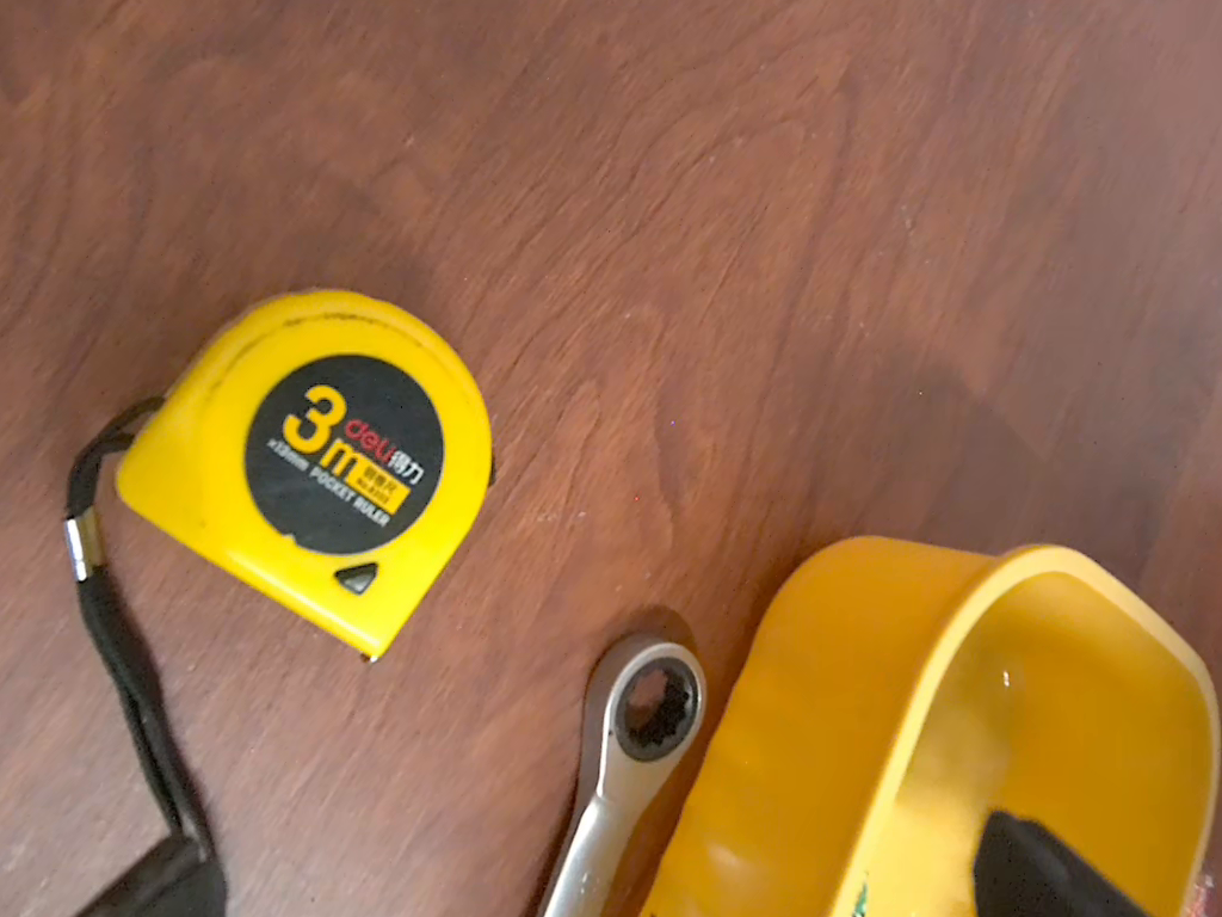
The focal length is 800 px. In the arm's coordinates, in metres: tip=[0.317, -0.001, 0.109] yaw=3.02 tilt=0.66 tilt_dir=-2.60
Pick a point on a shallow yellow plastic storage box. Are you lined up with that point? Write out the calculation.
Shallow yellow plastic storage box: pixel (876, 707)
Going straight down, the gripper lands at: (421, 636)
Offset right in the image ≈ 0.088 m
Offset up in the image ≈ -0.020 m
Image right, in the arm's axes = (cos(yaw), sin(yaw)) = (cos(3.02), sin(3.02)) = (-0.993, 0.121)
Image up, in the arm's axes = (-sin(yaw), cos(yaw)) = (-0.121, -0.993)
Move = offset right × image right + offset up × image up = 0.088 × (-0.993, 0.121) + (-0.020) × (-0.121, -0.993) = (-0.085, 0.031) m
Target = tip + move = (0.317, -0.001) + (-0.085, 0.031) = (0.232, 0.030) m
Distance to move = √((-0.085)² + 0.031²) = 0.090 m
Lined up (within 0.02 m)? 0.090 ≥ 0.02, so no
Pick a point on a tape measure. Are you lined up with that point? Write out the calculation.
Tape measure: pixel (310, 457)
Going straight down, the gripper lands at: (421, 636)
Offset right in the image ≈ -0.019 m
Offset up in the image ≈ 0.035 m
Image right, in the arm's axes = (cos(yaw), sin(yaw)) = (cos(3.02), sin(3.02)) = (-0.993, 0.121)
Image up, in the arm's axes = (-sin(yaw), cos(yaw)) = (-0.121, -0.993)
Move = offset right × image right + offset up × image up = -0.019 × (-0.993, 0.121) + 0.035 × (-0.121, -0.993) = (0.015, -0.037) m
Target = tip + move = (0.317, -0.001) + (0.015, -0.037) = (0.332, -0.038) m
Distance to move = √(0.015² + (-0.037)²) = 0.040 m
Lined up (within 0.02 m)? 0.040 ≥ 0.02, so no
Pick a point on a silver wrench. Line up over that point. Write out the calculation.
Silver wrench: pixel (645, 696)
Going straight down, the gripper lands at: (421, 636)
Offset right in the image ≈ 0.068 m
Offset up in the image ≈ -0.037 m
Image right, in the arm's axes = (cos(yaw), sin(yaw)) = (cos(3.02), sin(3.02)) = (-0.993, 0.121)
Image up, in the arm's axes = (-sin(yaw), cos(yaw)) = (-0.121, -0.993)
Move = offset right × image right + offset up × image up = 0.068 × (-0.993, 0.121) + (-0.037) × (-0.121, -0.993) = (-0.063, 0.045) m
Target = tip + move = (0.317, -0.001) + (-0.063, 0.045) = (0.254, 0.044) m
Distance to move = √((-0.063)² + 0.045²) = 0.077 m
Lined up before moving (within 0.02 m)? 0.077 ≥ 0.02, so no
